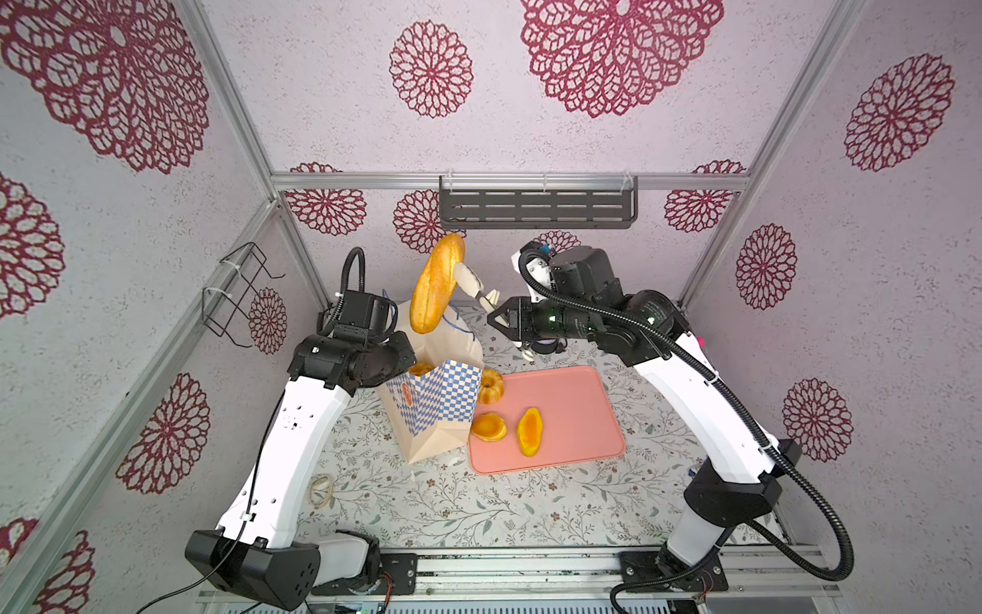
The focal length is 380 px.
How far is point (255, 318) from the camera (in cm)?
91.5
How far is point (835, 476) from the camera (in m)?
0.752
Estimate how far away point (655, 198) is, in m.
1.013
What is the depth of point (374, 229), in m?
1.074
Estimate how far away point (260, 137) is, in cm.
87.8
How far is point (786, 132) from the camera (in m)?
0.846
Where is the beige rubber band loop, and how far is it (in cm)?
(312, 482), 85.7 cm
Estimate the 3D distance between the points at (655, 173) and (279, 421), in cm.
97.5
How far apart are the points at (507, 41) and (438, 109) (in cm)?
19.0
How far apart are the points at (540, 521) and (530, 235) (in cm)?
74.5
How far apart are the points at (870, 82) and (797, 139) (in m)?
0.172
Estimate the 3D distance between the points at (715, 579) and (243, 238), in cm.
122.1
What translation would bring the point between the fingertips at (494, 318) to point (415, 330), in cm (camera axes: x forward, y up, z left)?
9.3, -1.7, 15.2
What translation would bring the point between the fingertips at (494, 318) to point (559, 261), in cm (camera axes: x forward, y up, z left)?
-18.1, 5.8, -7.6
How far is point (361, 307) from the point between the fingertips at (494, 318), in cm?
21.9
